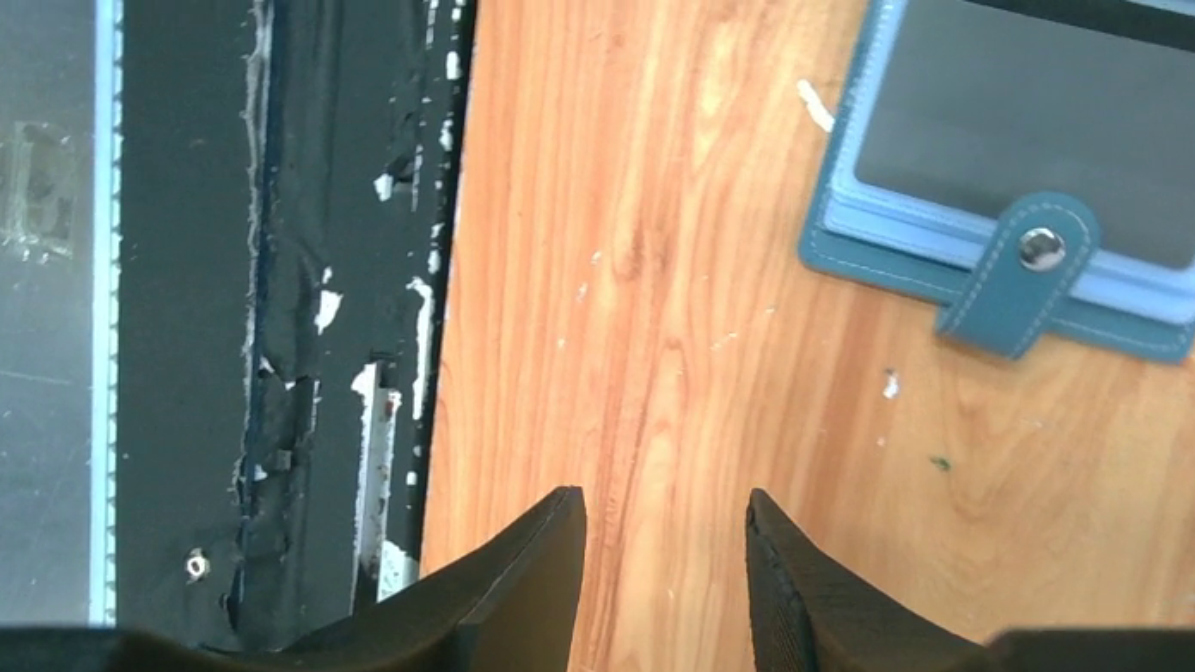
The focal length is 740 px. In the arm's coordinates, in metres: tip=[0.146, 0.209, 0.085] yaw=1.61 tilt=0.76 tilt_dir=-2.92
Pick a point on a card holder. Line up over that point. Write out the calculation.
Card holder: pixel (1056, 136)
Spot straight below the gripper: (710, 444)
Error right in the image ≈ 0.087 m
Error up in the image ≈ 0.081 m
Image right, in the arm's axes = (cos(yaw), sin(yaw)) = (cos(1.61), sin(1.61)) = (-0.039, 0.999)
Image up, in the arm's axes = (-sin(yaw), cos(yaw)) = (-0.999, -0.039)
Move = error right * image right + error up * image up = 0.087 * (-0.039, 0.999) + 0.081 * (-0.999, -0.039) = (-0.084, 0.084) m
Goal = tip + move = (0.146, 0.209) + (-0.084, 0.084) = (0.062, 0.293) m
Length of the move = sqrt((-0.084)^2 + 0.084^2) = 0.119 m
Lined up before the move (within 0.02 m)? 0.119 >= 0.02, so no
